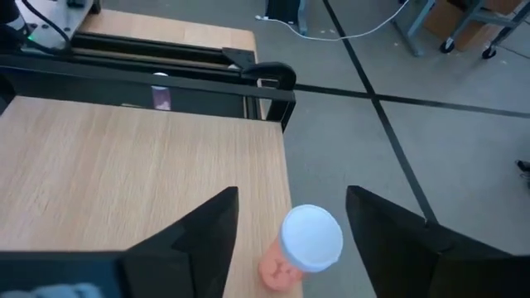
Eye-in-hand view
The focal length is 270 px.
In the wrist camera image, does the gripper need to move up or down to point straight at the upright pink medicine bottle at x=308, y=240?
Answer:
down
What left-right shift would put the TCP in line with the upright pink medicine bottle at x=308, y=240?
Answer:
right by 0.7 centimetres
